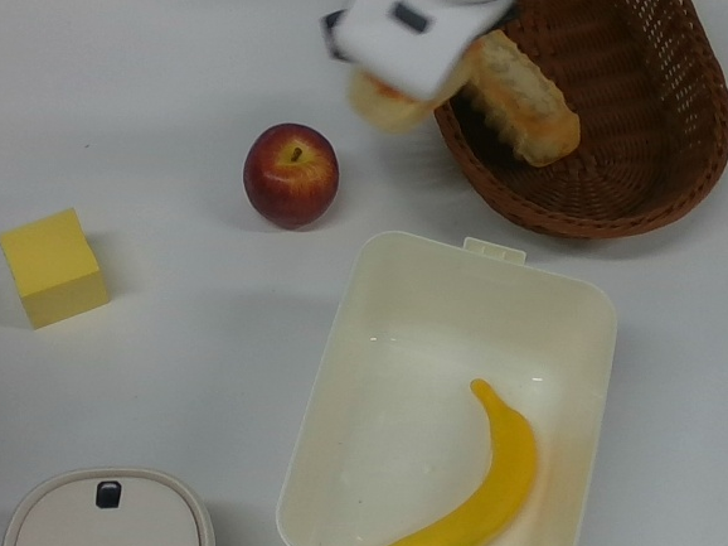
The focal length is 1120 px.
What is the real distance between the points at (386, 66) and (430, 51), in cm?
2.5
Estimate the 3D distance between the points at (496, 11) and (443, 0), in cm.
3.0
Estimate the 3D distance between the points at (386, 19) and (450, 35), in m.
0.035
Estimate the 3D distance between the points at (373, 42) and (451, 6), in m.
0.044
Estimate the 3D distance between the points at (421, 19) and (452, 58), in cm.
2.6
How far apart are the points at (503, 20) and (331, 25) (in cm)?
11.4
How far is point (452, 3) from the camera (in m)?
0.588
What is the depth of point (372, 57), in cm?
59.9
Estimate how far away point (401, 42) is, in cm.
59.3
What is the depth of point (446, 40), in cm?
59.2
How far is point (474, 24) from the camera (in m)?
0.590
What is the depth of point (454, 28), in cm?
59.1
